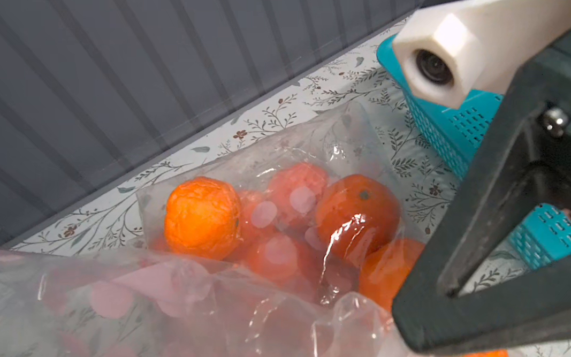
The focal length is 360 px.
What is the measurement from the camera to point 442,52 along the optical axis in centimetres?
13.0

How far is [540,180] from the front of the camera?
0.299ft

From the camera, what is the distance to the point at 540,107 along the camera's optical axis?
3.18 inches

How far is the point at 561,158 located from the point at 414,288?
0.050m

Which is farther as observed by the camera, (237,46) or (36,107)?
(237,46)

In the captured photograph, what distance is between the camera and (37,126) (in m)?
0.524

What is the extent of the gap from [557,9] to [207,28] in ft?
1.647

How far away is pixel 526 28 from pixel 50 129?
0.558 meters

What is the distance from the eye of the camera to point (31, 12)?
0.461 meters

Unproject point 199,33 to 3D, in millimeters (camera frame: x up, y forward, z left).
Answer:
(185, 542, 108)

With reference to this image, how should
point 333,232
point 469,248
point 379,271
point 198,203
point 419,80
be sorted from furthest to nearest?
point 198,203 → point 333,232 → point 379,271 → point 419,80 → point 469,248

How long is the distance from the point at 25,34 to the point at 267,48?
281mm

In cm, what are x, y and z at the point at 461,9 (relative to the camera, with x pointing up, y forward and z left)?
(5.9, 12.5, -6.5)

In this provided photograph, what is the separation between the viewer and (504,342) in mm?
71

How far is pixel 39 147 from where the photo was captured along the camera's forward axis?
0.538 metres

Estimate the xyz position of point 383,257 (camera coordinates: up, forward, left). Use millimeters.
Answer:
(-56, 262, -76)

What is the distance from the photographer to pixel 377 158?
43.1cm

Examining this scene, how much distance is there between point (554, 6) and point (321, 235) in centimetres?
22.1

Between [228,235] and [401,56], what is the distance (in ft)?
0.657

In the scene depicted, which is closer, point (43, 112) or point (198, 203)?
point (198, 203)

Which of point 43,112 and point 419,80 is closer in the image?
point 419,80

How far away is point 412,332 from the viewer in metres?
0.081

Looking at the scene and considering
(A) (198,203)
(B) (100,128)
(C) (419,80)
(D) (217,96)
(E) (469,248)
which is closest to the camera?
(E) (469,248)
